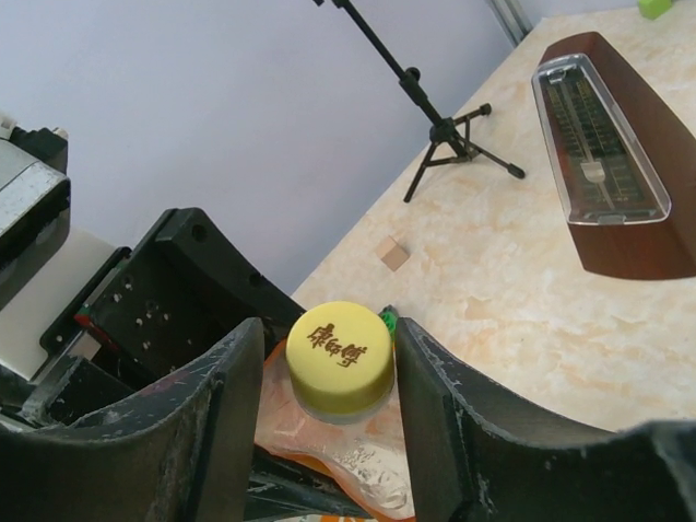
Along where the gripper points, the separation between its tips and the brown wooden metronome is 18.6 cm.
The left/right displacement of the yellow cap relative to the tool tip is 0.3 cm right.
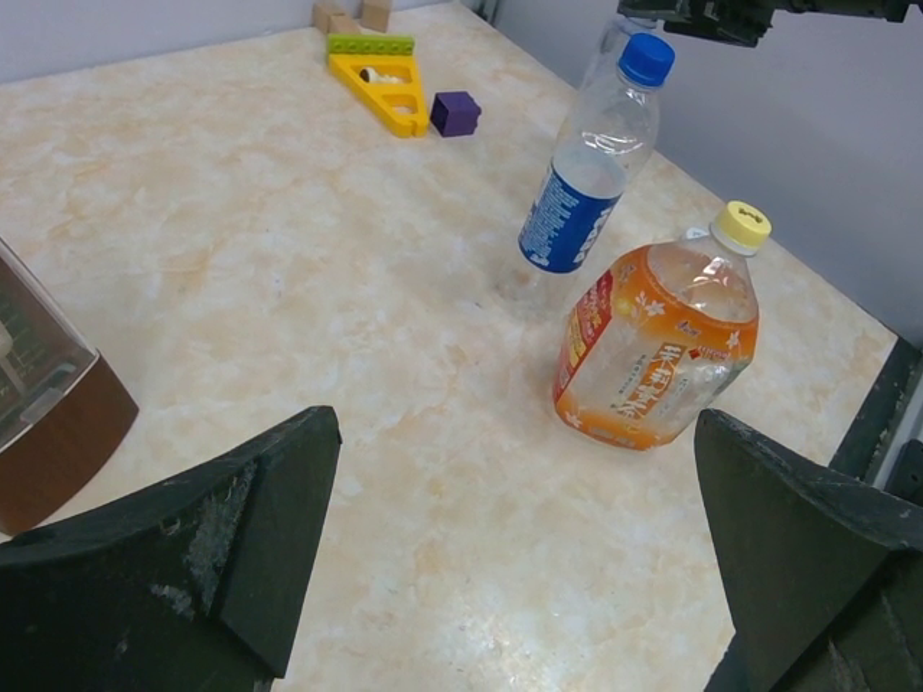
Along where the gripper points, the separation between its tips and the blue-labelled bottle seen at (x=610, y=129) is 27.7 cm.
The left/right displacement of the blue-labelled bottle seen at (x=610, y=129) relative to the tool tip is 6.2 cm right.
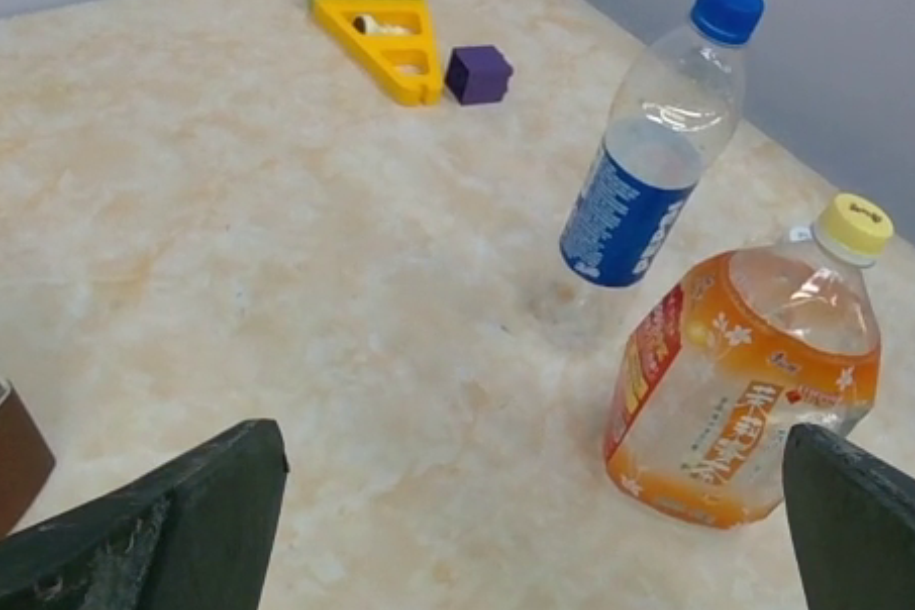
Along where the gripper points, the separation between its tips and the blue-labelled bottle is 27.3 cm.
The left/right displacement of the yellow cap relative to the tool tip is 13.9 cm right.
